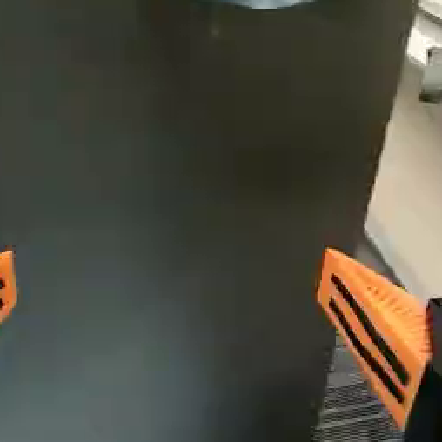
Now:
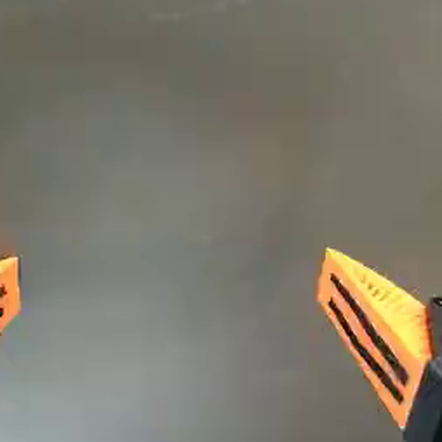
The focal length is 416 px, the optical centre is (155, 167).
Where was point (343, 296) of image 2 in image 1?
on the gripper
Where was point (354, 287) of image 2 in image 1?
on the gripper
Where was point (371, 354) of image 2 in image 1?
on the gripper
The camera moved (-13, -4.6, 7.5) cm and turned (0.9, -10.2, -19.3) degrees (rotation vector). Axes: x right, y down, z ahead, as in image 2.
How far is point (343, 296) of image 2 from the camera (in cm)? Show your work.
Same point in image 1: it moves with the camera, so can't triangulate
Depth ≈ 16.2 cm
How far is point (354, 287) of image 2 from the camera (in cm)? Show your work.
Same point in image 1: it moves with the camera, so can't triangulate
Depth ≈ 15.3 cm
